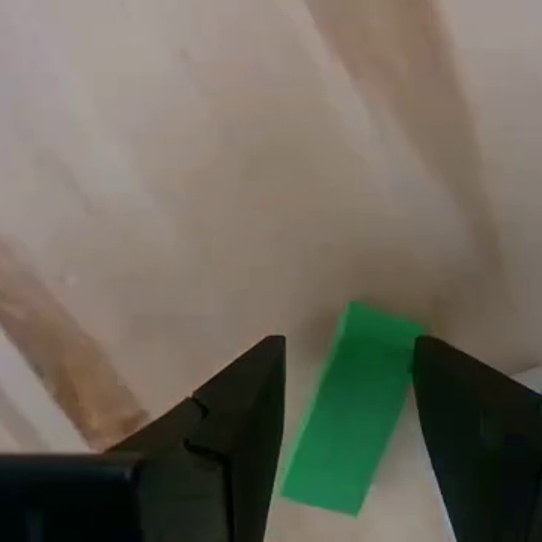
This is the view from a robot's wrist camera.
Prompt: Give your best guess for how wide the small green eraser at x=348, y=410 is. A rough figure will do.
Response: 2 centimetres

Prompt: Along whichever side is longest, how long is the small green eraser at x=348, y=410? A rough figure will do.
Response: 5 centimetres

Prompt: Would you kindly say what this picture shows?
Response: It shows a close-up of a green block-shaped object between two black gripper jaws, above a pale, wood-like surface with brown streaks.

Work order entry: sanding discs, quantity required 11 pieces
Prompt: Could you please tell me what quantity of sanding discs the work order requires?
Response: 11 pieces

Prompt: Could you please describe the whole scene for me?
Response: The view looks at a pale beige surface with brown, wood-like streaks, and it is slightly blurry. Two dark jaws come in from the lower left and lower right, with a plain green block-shaped object between them. Small whitish areas are visible near the left and right edges.

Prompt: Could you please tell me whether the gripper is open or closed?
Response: The gripper is open, with a clear gap between its two jaws.

